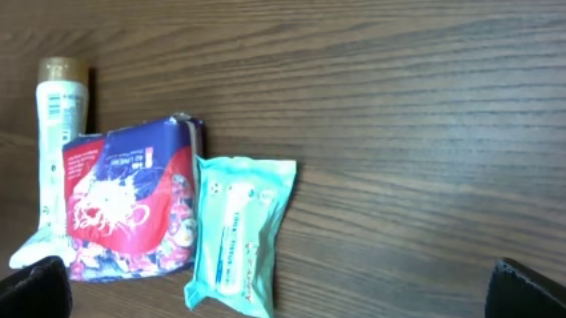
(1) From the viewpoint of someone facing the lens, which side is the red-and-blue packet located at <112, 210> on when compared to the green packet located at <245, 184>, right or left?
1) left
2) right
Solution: 2) right
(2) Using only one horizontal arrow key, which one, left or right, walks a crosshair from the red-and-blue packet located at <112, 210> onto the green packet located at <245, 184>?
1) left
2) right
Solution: 2) right
